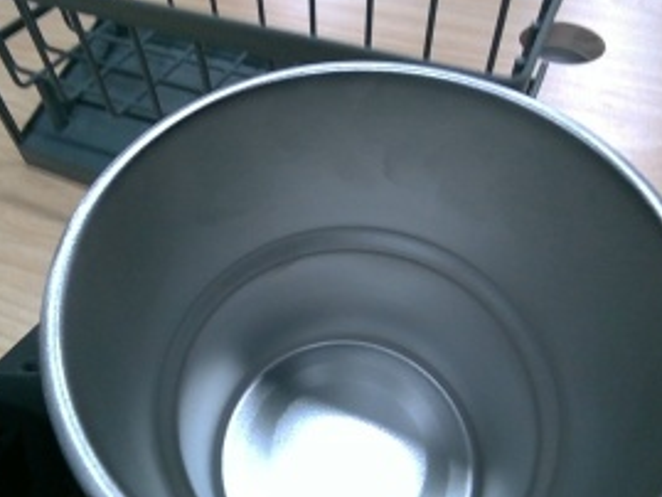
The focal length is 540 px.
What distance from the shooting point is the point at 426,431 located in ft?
0.35

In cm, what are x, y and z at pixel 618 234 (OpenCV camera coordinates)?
(3.6, -0.2, 6.9)

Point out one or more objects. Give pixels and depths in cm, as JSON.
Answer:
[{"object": "steel cup", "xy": [377, 326], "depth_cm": 10.9}]

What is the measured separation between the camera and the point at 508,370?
90 mm

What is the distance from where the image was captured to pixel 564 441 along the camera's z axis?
7.6 cm

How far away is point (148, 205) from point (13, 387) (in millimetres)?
28

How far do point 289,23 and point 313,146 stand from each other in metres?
0.31

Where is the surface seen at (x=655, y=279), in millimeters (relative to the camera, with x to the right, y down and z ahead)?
(38, 4, 64)

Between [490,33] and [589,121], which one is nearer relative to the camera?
[589,121]

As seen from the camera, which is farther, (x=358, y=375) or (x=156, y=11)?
(x=156, y=11)

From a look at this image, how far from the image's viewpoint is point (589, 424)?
2.81 inches

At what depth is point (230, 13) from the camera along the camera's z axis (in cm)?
37.5

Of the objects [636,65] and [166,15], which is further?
[636,65]

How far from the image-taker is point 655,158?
0.880 feet

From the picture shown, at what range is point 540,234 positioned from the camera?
0.261 feet

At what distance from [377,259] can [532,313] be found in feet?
0.09

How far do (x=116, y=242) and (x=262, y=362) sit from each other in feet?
0.17

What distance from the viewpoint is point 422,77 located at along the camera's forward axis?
7.6 cm
